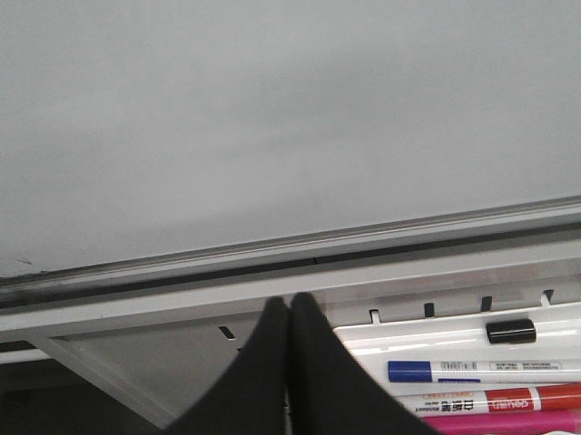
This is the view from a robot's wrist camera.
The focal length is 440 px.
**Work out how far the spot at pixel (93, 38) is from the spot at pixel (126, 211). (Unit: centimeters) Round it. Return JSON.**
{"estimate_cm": 10}

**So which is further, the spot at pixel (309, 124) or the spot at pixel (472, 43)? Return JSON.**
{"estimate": "spot at pixel (309, 124)"}

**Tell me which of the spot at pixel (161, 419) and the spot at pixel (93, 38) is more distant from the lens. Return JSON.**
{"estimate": "spot at pixel (161, 419)"}

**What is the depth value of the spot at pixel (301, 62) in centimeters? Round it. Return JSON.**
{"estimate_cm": 18}

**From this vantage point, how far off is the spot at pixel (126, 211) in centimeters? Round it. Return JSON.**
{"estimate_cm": 24}

